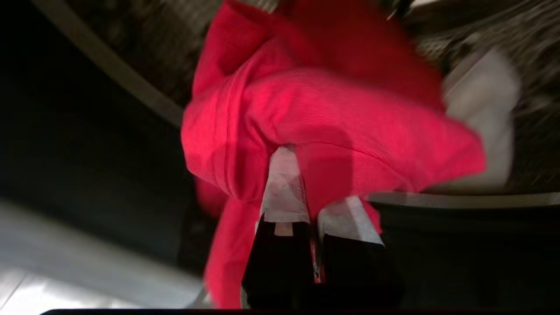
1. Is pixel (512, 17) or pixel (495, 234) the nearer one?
pixel (495, 234)
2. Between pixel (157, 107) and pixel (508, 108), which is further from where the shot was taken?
pixel (508, 108)
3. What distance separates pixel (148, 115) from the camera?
18 centimeters
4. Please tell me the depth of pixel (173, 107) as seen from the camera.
18 centimeters
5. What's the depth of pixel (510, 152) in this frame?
22 centimeters
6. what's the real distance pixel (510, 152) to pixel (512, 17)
28 centimeters
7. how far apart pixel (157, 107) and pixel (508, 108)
27 centimeters
